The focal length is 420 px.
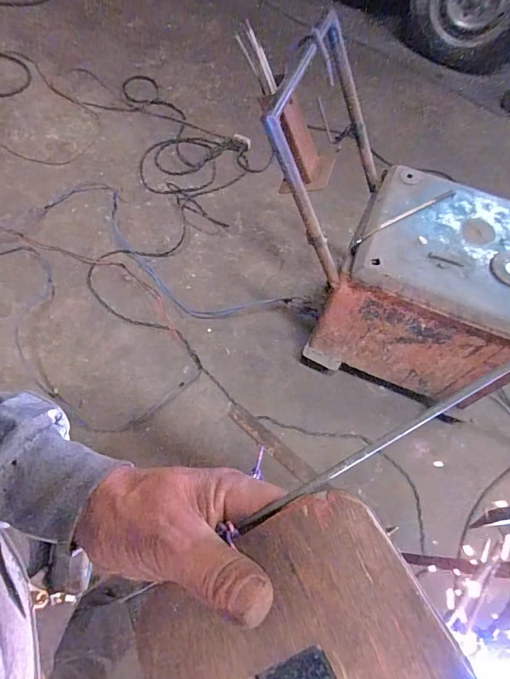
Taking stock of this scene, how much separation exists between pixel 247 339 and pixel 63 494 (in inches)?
49.18

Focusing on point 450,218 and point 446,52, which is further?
point 446,52

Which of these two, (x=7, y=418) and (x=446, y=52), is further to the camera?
(x=446, y=52)

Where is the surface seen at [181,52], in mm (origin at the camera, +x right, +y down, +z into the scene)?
(-381, -1496, 2184)

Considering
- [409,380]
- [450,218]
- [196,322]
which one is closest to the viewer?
[450,218]

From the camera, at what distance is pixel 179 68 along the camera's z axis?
2087mm

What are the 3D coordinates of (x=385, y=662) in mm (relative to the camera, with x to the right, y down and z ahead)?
(56, 139, 182)

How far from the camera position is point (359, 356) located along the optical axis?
1256mm

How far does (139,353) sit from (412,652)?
135.0cm

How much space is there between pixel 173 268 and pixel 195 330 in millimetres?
267

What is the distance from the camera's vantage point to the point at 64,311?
4.917ft

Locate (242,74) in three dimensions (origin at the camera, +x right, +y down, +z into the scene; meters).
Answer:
(-0.059, -1.261, 1.989)

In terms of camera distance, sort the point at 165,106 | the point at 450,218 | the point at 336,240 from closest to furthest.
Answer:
the point at 450,218
the point at 336,240
the point at 165,106

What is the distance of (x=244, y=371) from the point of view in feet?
4.754

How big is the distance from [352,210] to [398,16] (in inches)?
48.58

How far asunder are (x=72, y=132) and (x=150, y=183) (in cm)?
49.0

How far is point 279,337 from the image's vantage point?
1.477 metres

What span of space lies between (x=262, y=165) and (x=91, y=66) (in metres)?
1.060

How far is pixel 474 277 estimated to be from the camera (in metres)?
0.925

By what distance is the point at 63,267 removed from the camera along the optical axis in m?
1.581

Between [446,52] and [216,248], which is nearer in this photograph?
[216,248]

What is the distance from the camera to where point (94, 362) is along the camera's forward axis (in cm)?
141.7

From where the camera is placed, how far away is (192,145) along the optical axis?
6.241ft
